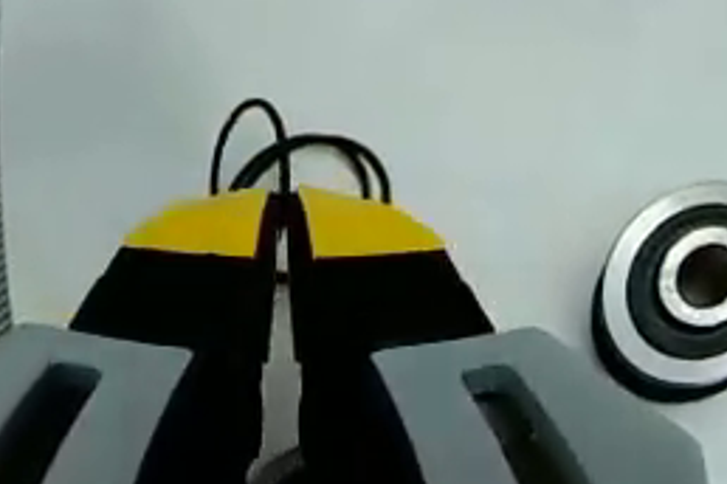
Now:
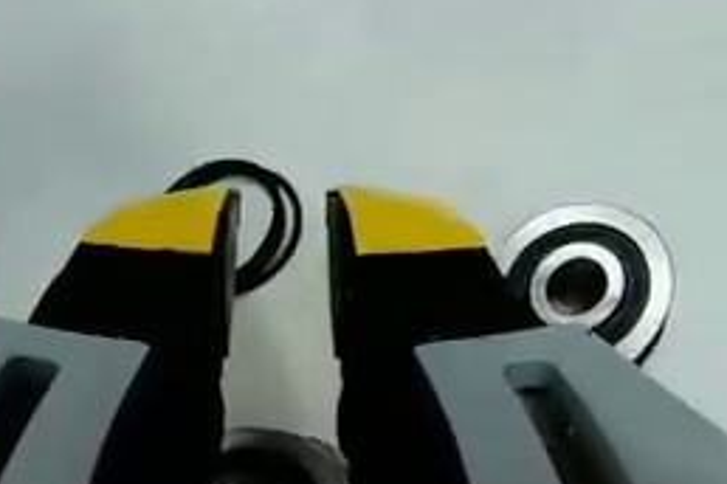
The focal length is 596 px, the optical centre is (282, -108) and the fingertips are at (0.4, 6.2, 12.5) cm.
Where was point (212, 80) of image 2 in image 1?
[268, 35]
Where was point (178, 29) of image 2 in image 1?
out of view
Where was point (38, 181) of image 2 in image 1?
[85, 147]
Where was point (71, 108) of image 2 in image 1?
[121, 68]
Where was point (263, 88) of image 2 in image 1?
[318, 45]
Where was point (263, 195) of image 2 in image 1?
[341, 166]
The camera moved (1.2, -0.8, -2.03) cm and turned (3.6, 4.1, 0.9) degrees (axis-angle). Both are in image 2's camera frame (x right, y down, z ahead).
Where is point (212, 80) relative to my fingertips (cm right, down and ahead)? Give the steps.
Match in image 1: (268, 35)
Lens distortion: too large to triangulate
Depth by eye ≈ 21.2 cm
Right of the camera ≈ -2.6 cm
Down from the camera ≈ 7.0 cm
From the fingertips = (right, down, depth) - fingertips = (-2.6, 7.0, 21.2) - (0.4, 6.2, 12.5) = (-3.0, 0.8, 8.7) cm
Between the fingers? no
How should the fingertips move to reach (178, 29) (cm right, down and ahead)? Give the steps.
Match in image 1: out of view, so can't triangulate
Depth by eye ≈ 24.6 cm
Right of the camera ≈ -4.4 cm
Down from the camera ≈ 5.8 cm
From the fingertips = (right, down, depth) - fingertips = (-4.4, 5.8, 24.6) - (0.4, 6.2, 12.5) = (-4.8, -0.4, 12.1) cm
Between the fingers? no
